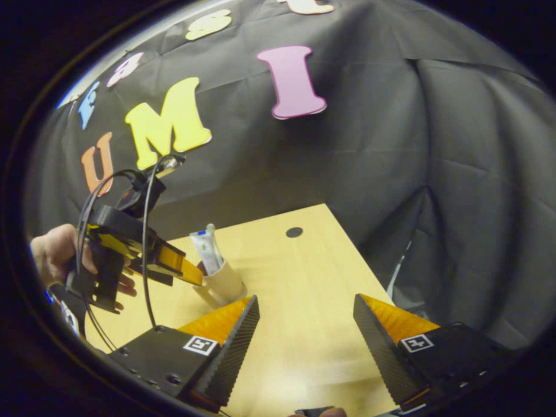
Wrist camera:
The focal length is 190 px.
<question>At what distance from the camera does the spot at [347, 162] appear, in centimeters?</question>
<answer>Maybe 67.1 cm.</answer>
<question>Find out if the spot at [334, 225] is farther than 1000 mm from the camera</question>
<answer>No</answer>
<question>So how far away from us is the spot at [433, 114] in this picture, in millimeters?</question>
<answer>Depth: 487 mm.</answer>
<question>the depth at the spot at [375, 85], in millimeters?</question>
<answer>Looks like 524 mm.</answer>
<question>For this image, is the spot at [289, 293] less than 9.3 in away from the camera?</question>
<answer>No</answer>
